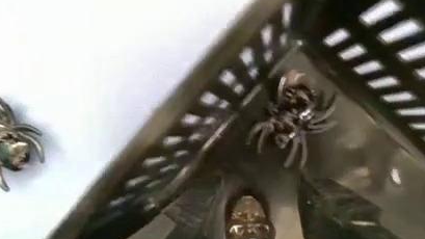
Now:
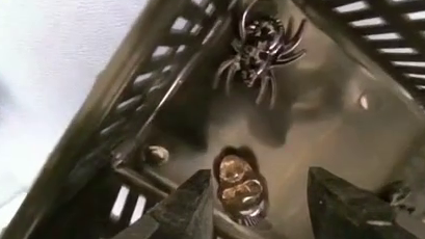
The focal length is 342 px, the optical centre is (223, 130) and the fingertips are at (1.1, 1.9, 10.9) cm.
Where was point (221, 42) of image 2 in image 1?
[258, 107]
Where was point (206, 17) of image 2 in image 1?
[249, 79]
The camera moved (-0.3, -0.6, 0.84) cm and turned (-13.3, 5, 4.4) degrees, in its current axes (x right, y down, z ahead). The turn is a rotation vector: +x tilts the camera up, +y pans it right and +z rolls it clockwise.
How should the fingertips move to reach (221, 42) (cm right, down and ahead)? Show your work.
In image 1: (258, 107)
Lens distortion: too large to triangulate
Depth by eye ≈ 10.8 cm
Right of the camera = (x - centre x) × depth / focal length = (221 - 223) × 10.8 / 342 = -0.1 cm
Down from the camera = (y - centre y) × depth / focal length = (42 - 130) × 10.8 / 342 = -2.8 cm
From the fingertips = (right, down, depth) - fingertips = (-0.1, -2.8, 10.8) - (1.1, 1.9, 10.9) = (-1.2, -4.7, -0.1) cm
Would the fingertips close on that exact spot? no
